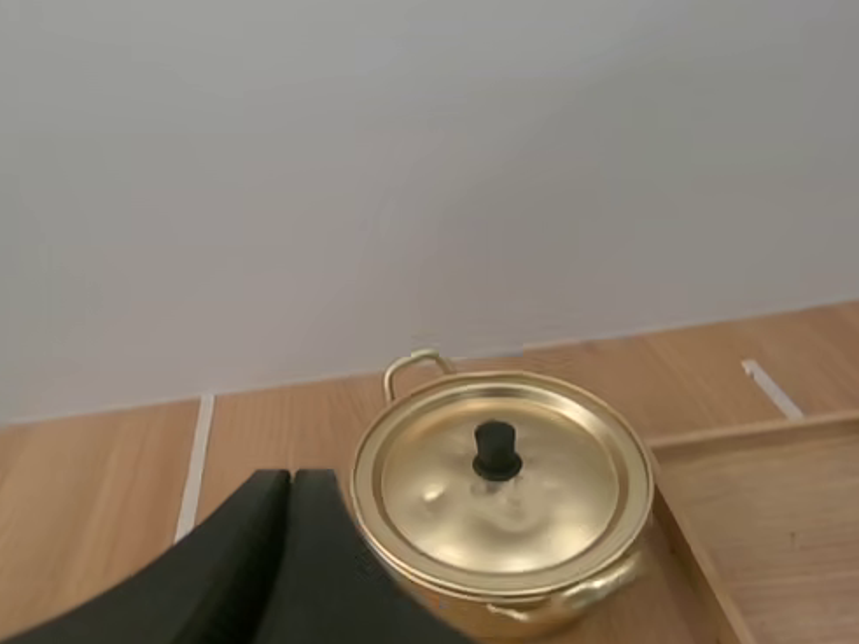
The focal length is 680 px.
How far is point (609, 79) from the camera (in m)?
0.467
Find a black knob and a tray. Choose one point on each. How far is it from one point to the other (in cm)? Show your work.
Black knob: pixel (497, 461), depth ≈ 37.6 cm
Tray: pixel (788, 517), depth ≈ 41.1 cm
Difference across the image ≈ 18.9 cm
Depth difference = 41.1 − 37.6 = 3.5 cm
Total distance = √(difference across the image² + depth difference²) = √(18.9² + 3.5²) = 19.2 cm
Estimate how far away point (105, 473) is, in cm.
53.9
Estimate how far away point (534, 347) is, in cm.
59.6
